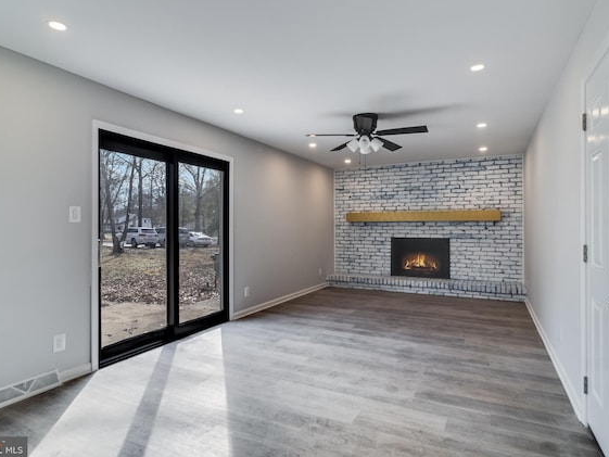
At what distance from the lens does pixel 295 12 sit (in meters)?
2.20

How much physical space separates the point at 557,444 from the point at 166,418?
2375mm

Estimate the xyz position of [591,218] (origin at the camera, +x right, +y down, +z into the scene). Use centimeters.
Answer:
(168, -6, 214)

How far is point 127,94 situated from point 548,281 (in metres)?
4.55

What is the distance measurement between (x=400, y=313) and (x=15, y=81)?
4.98 metres

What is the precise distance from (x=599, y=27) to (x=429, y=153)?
434 cm

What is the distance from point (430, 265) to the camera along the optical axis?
7.13 meters

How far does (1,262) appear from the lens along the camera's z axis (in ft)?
8.38

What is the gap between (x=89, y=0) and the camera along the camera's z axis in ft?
6.76

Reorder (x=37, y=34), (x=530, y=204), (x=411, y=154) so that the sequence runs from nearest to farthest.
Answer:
(x=37, y=34)
(x=530, y=204)
(x=411, y=154)

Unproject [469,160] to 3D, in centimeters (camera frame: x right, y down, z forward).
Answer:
(308, -128, 679)

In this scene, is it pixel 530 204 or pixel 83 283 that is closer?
pixel 83 283

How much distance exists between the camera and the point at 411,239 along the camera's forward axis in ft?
23.9

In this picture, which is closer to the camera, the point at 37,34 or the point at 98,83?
the point at 37,34

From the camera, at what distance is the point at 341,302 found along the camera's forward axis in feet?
19.7

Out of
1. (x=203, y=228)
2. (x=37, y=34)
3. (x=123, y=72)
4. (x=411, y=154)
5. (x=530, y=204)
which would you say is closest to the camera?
(x=37, y=34)

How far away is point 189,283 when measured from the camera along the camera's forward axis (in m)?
4.32

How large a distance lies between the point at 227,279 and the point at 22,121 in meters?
2.83

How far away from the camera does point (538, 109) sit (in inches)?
154

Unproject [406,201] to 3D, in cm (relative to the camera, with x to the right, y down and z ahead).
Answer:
(205, -54, 728)

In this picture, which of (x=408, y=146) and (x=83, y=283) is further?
(x=408, y=146)

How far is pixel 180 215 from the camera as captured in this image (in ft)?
13.7

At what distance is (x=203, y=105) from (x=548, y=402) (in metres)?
3.98
